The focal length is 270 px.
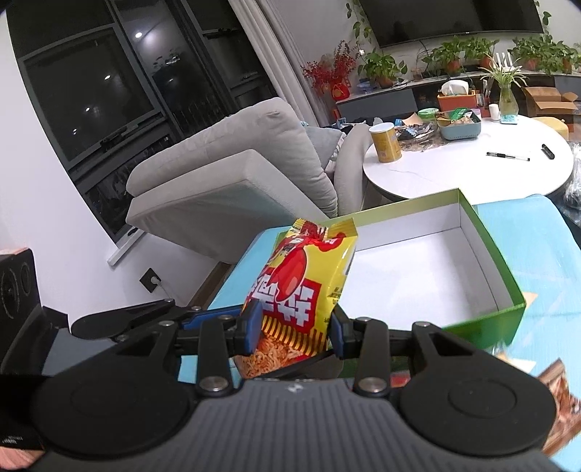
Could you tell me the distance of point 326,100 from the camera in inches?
85.64

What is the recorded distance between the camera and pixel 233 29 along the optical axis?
1.67 m

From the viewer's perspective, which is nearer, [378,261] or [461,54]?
[378,261]

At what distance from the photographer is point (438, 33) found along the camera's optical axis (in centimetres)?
144.8

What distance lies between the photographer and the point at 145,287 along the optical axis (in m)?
1.06

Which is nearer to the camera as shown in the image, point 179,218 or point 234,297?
point 234,297

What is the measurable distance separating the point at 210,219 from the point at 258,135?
0.24m

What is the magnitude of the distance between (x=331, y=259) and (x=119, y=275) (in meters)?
1.12

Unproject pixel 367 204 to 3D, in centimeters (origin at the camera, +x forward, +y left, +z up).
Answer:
(85.0, -24.2, 11.9)

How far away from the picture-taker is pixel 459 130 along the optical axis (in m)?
0.72

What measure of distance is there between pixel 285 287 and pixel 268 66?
228.8 cm

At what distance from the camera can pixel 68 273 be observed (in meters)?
0.76

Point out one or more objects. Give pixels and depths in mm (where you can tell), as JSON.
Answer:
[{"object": "blurred wrapper", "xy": [559, 398]}, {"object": "white box floor", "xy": [417, 269], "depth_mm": 328}, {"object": "green box", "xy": [483, 236], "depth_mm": 249}]

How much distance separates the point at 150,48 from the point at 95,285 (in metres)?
1.36

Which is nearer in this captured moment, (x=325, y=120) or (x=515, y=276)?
(x=515, y=276)

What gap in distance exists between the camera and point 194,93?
1482mm

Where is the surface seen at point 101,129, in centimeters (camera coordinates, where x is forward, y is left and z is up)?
(95.0, 90.1, 52.7)

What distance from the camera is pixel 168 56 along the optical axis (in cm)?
127.1
